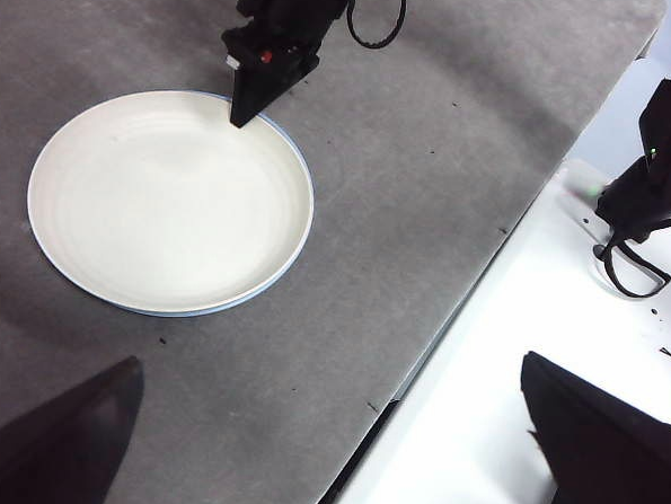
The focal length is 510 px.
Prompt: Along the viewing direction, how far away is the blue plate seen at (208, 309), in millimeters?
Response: Maybe 370 millimeters.

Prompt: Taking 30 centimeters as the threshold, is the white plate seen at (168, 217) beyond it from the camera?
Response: Yes.

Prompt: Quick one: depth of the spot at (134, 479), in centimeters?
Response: Somewhere near 32 centimeters.

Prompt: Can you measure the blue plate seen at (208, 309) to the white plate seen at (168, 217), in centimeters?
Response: Around 9 centimeters, point to point.

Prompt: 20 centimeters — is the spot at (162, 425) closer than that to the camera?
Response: No.

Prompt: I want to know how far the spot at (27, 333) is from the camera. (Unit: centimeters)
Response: 35 centimeters or so.

